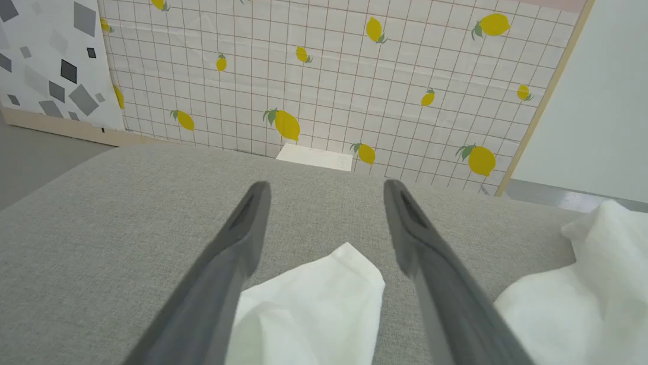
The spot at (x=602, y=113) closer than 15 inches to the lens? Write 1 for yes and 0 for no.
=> 0
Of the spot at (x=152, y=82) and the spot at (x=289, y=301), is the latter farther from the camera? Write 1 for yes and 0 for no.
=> 0
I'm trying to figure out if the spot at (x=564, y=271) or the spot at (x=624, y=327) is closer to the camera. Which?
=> spot at (x=624, y=327)
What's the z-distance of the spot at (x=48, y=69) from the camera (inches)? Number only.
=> 36.0
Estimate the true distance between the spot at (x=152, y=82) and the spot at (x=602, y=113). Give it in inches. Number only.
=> 58.0
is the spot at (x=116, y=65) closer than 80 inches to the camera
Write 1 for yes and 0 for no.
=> 1
